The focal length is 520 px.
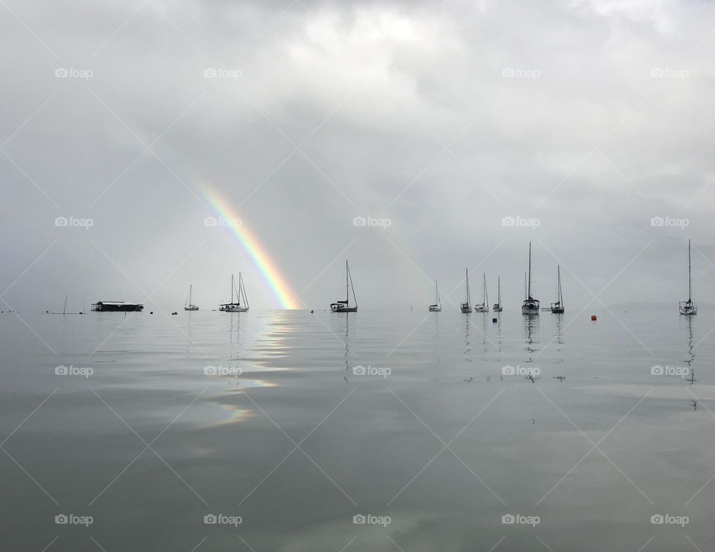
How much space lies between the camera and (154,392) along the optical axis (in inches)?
727

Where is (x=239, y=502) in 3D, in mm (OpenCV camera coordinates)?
(-2015, 3871, 8898)

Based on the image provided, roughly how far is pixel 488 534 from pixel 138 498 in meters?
5.86

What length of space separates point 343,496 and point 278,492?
119 cm

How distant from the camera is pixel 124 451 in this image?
11.4m

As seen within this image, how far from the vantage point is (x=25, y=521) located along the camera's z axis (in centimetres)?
803

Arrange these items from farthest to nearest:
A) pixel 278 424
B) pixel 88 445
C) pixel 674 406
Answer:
pixel 674 406 → pixel 278 424 → pixel 88 445

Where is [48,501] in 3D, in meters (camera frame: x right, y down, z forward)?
(-5.18, 3.77, 8.73)

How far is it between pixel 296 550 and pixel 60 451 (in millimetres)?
6812

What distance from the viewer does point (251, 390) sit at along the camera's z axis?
61.8 feet

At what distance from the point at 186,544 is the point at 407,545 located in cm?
319

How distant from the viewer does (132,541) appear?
7.49 meters

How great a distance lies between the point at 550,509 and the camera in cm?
872

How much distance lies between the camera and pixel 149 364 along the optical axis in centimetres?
2708

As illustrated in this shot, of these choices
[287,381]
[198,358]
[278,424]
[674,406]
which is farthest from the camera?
[198,358]

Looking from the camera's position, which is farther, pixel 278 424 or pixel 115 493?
pixel 278 424

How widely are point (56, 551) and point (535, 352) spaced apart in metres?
31.8

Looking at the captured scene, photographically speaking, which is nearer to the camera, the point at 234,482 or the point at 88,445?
the point at 234,482

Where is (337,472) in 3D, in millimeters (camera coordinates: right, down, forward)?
(-394, 3914, 10398)

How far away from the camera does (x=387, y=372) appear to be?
24.2 meters

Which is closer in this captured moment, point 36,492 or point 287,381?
point 36,492

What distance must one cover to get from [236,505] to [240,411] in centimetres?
686

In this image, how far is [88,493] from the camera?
9086 millimetres
